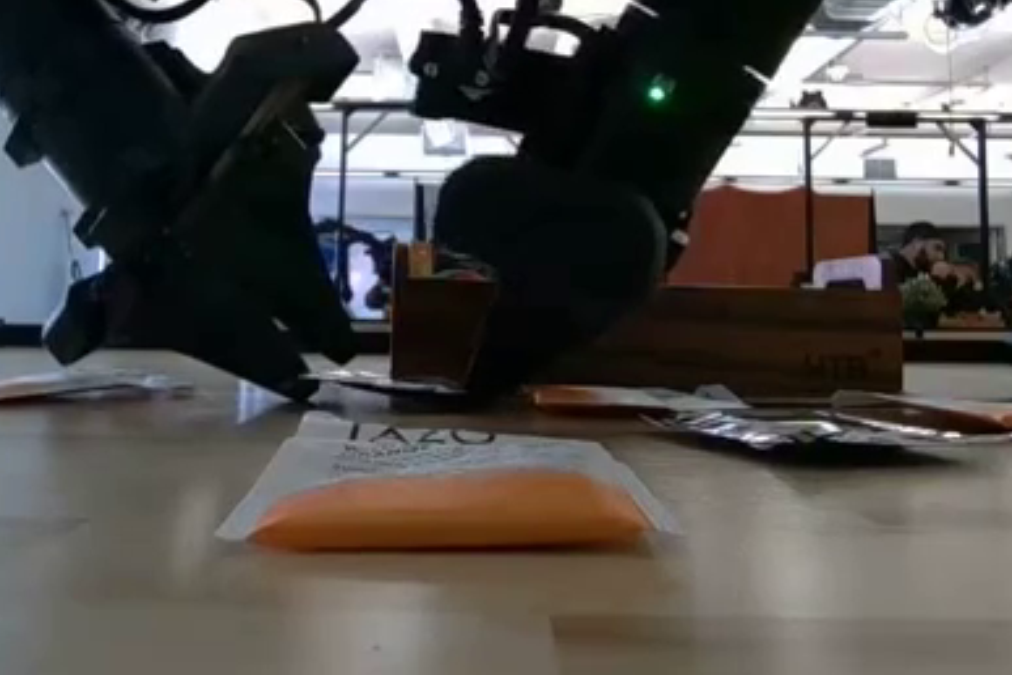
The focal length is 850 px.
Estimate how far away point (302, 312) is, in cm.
30.1
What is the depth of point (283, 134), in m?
0.31
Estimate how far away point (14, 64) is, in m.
0.31
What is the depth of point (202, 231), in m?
0.29
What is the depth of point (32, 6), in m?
0.31
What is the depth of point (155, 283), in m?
0.33
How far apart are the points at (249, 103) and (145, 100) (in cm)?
7.2
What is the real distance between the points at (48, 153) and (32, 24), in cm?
4.6
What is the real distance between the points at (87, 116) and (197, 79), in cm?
6.6
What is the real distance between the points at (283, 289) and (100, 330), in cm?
12.4
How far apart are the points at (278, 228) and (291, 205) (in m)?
0.01
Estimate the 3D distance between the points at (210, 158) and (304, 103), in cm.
4.0
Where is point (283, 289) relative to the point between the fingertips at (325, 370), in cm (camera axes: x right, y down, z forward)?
-1.0, -3.2, -2.6
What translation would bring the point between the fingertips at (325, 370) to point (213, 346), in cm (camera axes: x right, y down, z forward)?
-4.1, -0.9, -0.4
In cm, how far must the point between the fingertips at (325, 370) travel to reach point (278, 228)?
5.7
